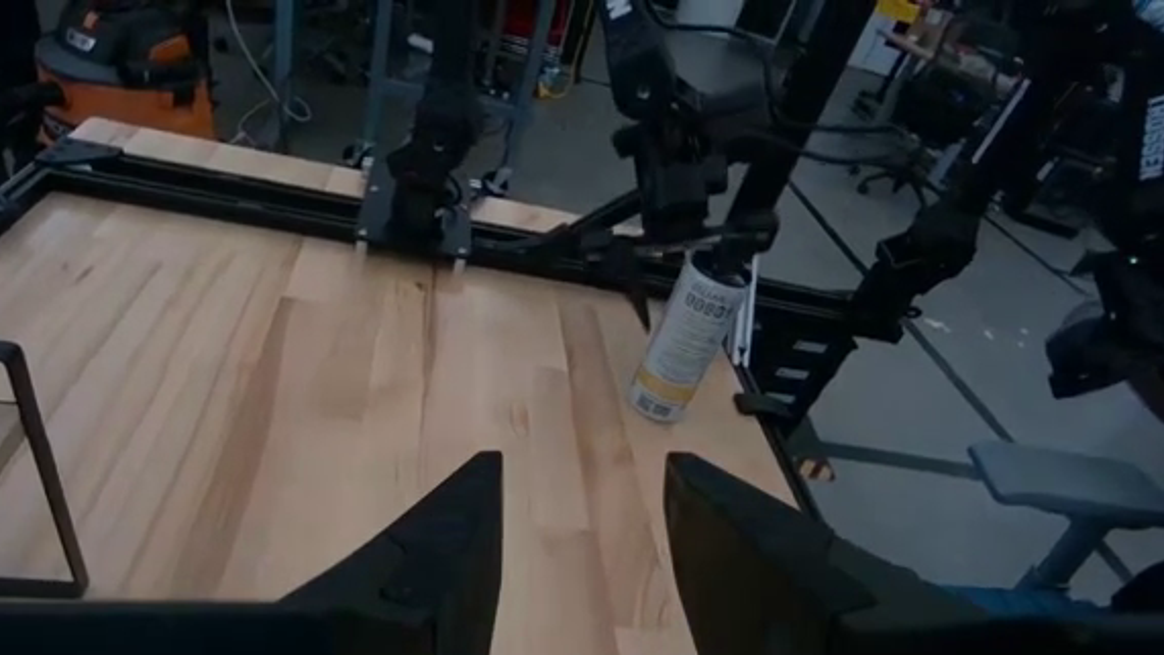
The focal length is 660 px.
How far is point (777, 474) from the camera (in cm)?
61.7
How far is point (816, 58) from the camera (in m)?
0.644
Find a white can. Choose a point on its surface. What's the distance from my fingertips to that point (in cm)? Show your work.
Where the fingertips would meet: at (597, 489), depth ≈ 11.0 cm
White can: at (706, 296), depth ≈ 55.1 cm
Ahead = object depth - fingertip depth = 55.1 - 11.0 = 44.1 cm
Right of the fingertips ≈ 13.2 cm
Down from the fingertips ≈ -8.3 cm
Distance = √(ahead² + right² + down²) = √(44.1² + 13.2² + (-8.3)²) = 46.8 cm
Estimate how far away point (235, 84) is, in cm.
296.9
